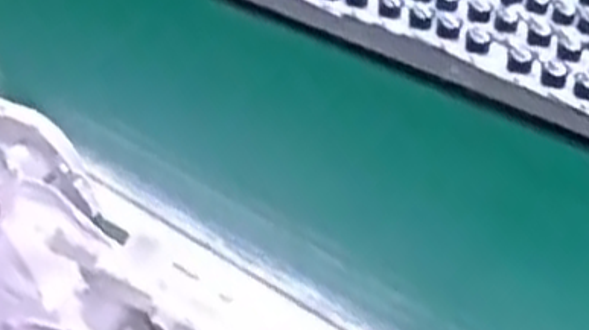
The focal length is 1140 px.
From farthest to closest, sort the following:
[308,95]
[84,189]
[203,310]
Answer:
[308,95] → [84,189] → [203,310]

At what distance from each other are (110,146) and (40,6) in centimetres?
16.1

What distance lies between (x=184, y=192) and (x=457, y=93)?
0.373 meters

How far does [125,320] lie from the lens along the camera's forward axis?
590 millimetres

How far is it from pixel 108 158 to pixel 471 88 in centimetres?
49.6

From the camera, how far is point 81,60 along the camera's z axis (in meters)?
1.191

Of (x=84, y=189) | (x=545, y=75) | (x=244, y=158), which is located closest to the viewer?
(x=84, y=189)

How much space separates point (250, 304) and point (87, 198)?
15.7 centimetres

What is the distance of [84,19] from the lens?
3.862 feet

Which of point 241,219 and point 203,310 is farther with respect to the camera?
point 241,219

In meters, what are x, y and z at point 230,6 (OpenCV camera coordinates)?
(-0.058, -0.144, 1.049)

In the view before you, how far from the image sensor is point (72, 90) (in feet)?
3.966

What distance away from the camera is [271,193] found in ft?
3.573

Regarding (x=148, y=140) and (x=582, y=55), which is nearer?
(x=582, y=55)

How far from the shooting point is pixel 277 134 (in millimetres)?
1074

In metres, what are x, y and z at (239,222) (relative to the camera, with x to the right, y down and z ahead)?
(-0.054, 0.058, 1.139)

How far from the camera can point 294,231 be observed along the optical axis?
1.088m

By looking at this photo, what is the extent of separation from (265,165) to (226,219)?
8.6cm

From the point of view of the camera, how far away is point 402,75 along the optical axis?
92.5cm

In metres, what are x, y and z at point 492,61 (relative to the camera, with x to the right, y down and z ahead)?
(0.153, -0.080, 0.874)

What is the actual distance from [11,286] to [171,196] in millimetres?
601

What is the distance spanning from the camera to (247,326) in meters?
0.570

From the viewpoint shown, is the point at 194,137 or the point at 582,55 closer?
the point at 582,55
